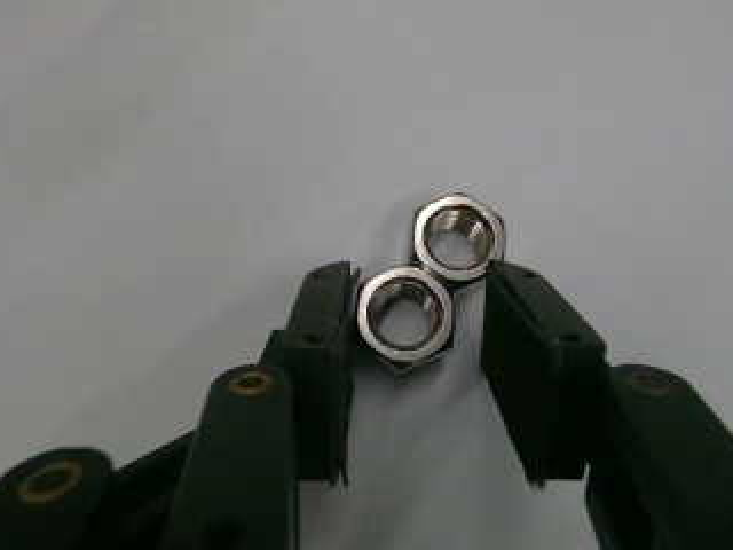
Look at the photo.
1. Do you know how wide the small shiny steel hexagonal nut seen at (404, 283) is (centimetres)?
1.9 cm.
